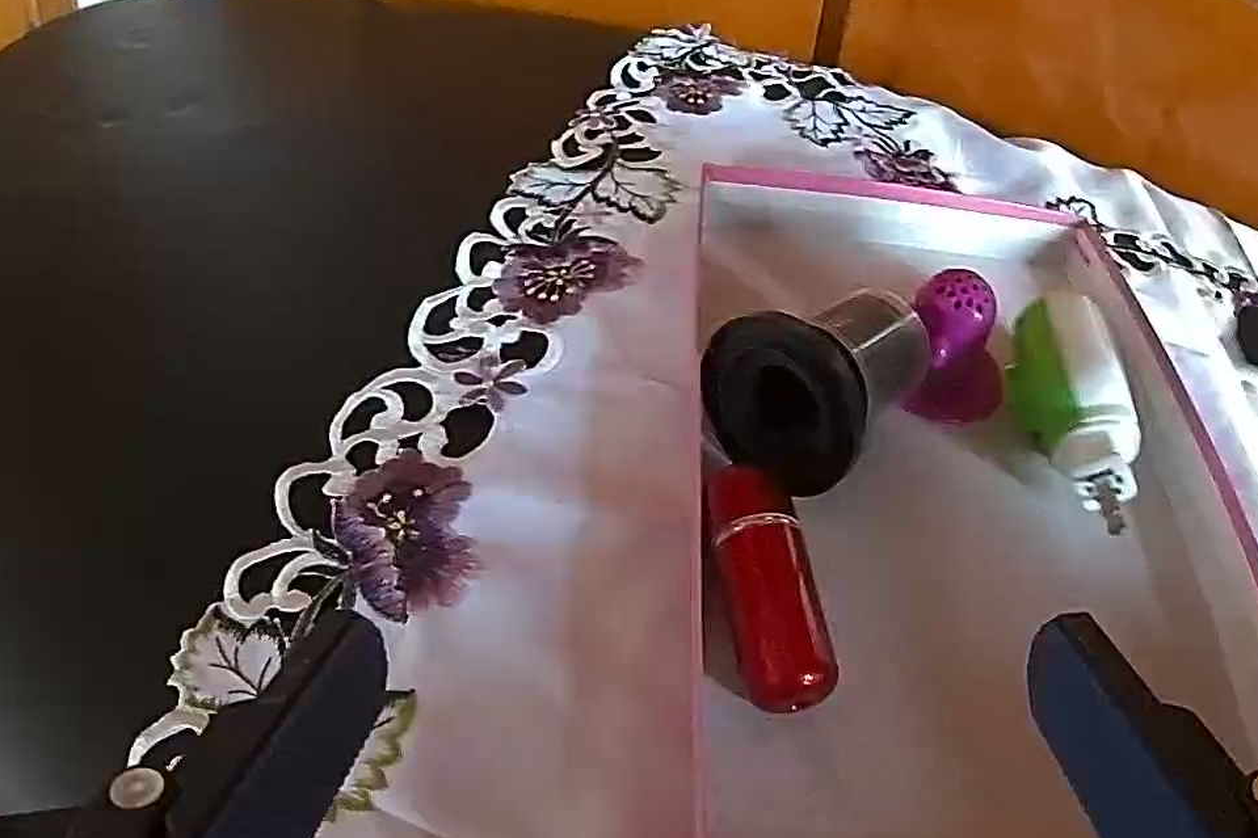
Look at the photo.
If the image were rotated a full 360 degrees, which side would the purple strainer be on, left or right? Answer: Right
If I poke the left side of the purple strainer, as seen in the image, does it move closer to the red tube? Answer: No
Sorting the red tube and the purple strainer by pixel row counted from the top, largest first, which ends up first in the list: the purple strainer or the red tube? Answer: The red tube
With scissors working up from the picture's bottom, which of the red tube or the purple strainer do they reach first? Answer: The red tube
